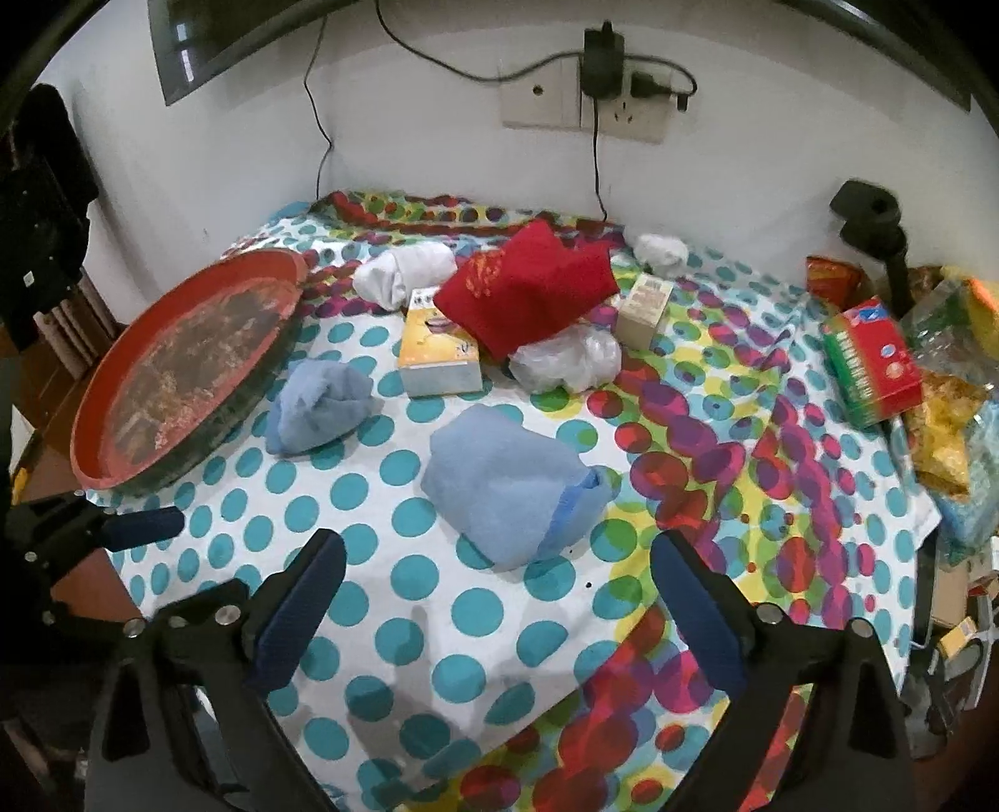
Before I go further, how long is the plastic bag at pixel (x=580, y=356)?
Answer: 0.067 m
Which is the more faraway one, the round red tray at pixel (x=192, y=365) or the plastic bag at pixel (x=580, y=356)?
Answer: the round red tray
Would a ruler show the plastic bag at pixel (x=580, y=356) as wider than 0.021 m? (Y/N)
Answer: Y
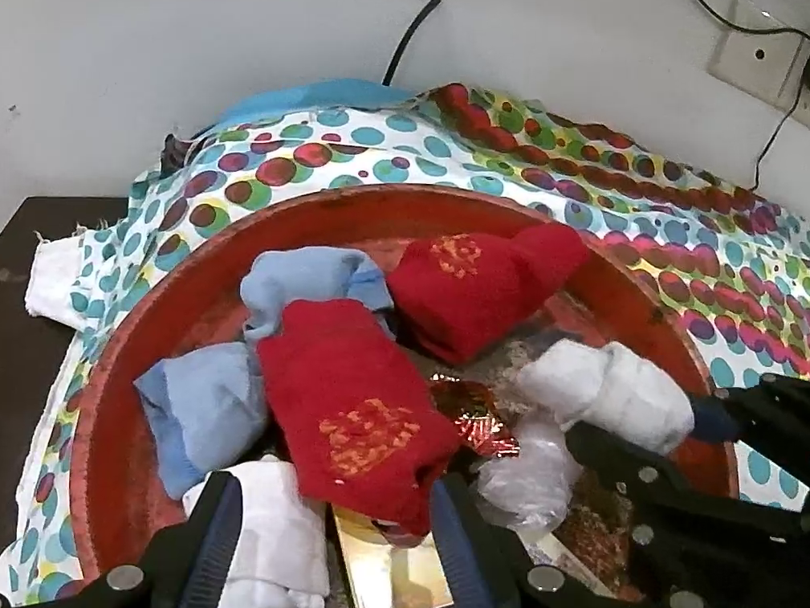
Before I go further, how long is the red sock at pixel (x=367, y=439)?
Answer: 0.103 m
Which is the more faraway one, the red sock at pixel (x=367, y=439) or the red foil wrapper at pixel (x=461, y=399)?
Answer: the red foil wrapper
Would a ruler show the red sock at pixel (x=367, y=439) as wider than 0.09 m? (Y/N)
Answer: N
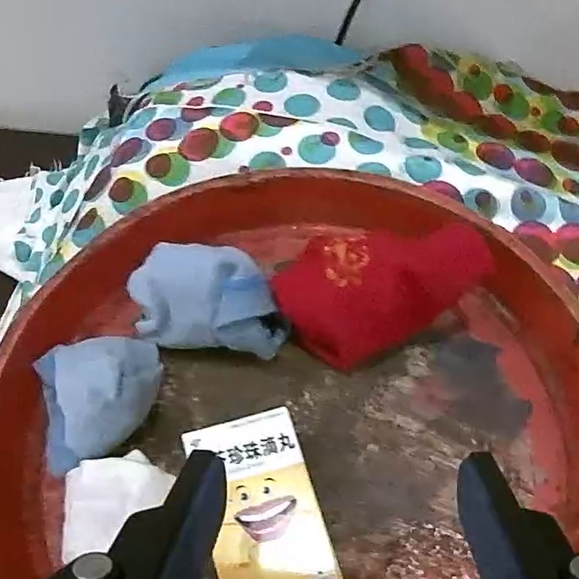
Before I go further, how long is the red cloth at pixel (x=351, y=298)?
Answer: 0.101 m
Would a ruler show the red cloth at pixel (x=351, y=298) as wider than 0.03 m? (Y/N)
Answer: Y
